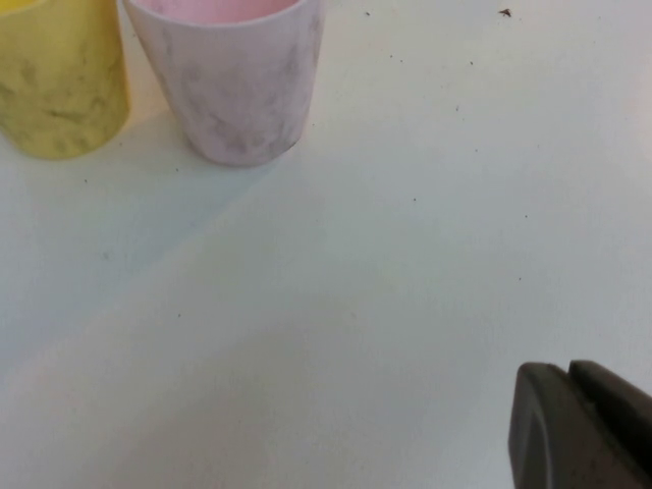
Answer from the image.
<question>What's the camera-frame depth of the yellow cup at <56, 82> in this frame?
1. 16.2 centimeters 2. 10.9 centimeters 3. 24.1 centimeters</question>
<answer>3</answer>
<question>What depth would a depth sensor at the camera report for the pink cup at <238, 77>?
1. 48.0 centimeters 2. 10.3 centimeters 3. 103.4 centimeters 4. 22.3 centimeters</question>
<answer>4</answer>
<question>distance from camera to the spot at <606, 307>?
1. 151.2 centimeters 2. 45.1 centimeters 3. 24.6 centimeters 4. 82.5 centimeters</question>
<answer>3</answer>
